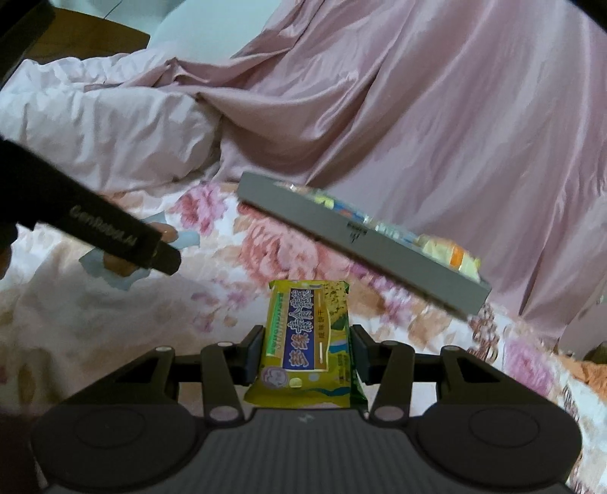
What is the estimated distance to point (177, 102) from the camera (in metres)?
0.370

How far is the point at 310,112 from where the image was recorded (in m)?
0.477

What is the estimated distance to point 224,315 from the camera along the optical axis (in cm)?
25.0

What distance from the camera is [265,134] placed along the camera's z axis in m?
0.477

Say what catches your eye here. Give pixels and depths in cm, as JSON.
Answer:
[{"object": "pink duvet", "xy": [417, 114], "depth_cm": 56.3}, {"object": "snack box", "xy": [357, 239], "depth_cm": 30.5}]

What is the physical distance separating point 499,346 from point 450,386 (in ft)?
0.874

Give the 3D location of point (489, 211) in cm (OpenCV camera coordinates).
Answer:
(39.4, -11.3, 51.0)

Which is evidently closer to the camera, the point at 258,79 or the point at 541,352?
the point at 541,352

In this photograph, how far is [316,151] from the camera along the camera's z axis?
0.545 m

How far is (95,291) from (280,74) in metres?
0.576

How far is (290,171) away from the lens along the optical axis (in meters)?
0.566

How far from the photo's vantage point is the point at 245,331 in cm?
24.1

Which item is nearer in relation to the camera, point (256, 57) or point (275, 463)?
point (275, 463)

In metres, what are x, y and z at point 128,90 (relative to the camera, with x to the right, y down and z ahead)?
(-0.269, -0.261, 0.298)

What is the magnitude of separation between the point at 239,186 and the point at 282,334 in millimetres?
289

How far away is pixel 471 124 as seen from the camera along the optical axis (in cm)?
48.1

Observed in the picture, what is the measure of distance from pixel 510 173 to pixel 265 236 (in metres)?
0.521

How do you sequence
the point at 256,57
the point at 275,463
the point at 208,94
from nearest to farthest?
the point at 275,463 → the point at 208,94 → the point at 256,57
